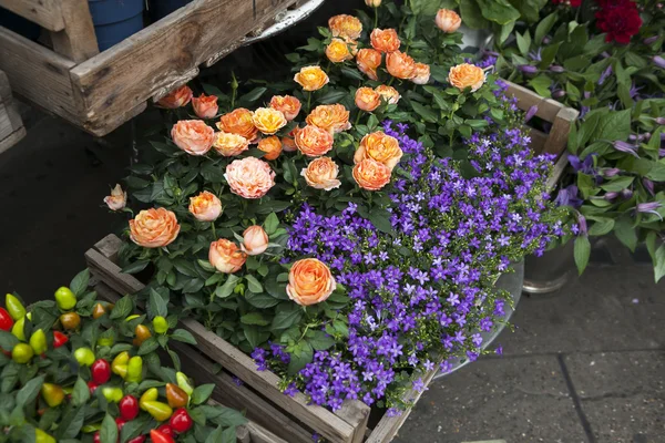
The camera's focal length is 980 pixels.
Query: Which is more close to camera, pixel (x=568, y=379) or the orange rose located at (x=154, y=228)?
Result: orange rose located at (x=154, y=228)
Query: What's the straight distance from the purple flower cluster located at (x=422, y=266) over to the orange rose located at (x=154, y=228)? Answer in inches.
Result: 12.0
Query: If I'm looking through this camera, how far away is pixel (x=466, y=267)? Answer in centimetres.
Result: 111.3
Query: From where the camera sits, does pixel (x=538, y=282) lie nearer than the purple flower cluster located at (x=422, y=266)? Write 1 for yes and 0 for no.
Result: 0
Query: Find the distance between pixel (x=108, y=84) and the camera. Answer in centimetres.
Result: 100.0
